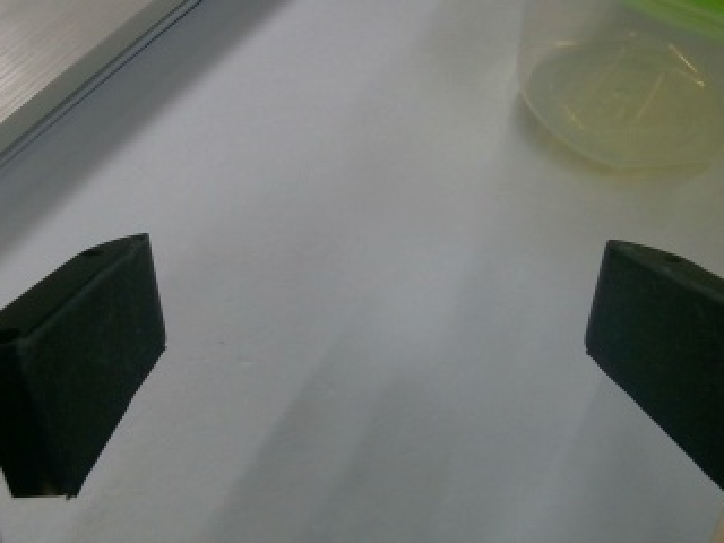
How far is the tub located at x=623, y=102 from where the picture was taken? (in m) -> 0.184 m
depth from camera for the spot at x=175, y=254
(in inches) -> 6.7 in
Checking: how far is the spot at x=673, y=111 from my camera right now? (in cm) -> 18.0 cm
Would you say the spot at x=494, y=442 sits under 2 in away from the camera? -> nope
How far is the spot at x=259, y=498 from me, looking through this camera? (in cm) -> 12.8 cm
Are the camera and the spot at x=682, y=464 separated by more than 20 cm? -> nope
